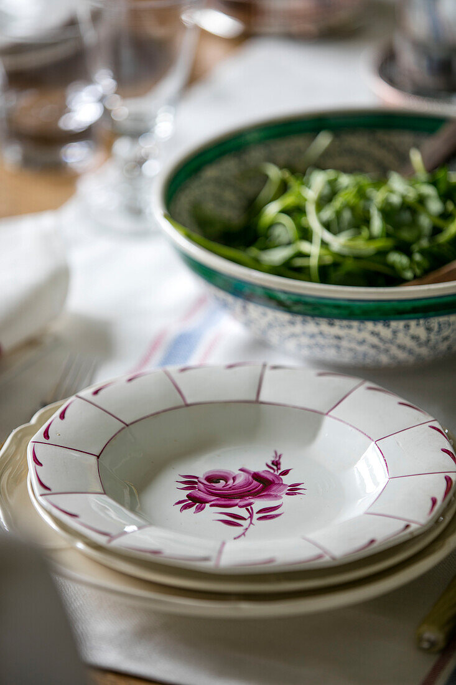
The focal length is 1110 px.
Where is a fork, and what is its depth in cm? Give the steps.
Position in the image: (71, 378)
Opposite edges: (41, 408), (91, 358)
Size in pixels = √((91 − 41)² + (408 − 358)²) = 71 px
True size ≈ 3.8 cm
Distance from the camera = focal length × true size / size in pixels = 1110 × 3.8 / 71 = 59.4 cm
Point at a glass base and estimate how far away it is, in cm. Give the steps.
Position in the image: (117, 200)
Opposite edges: (82, 177), (157, 228)
Size in pixels = √((157 − 82)² + (228 − 177)²) = 91 px
True size ≈ 6.7 cm
Distance from the camera = focal length × true size / size in pixels = 1110 × 6.7 / 91 = 81.7 cm
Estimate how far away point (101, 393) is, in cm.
52.1
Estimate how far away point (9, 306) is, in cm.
63.0
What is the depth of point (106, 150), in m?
0.932
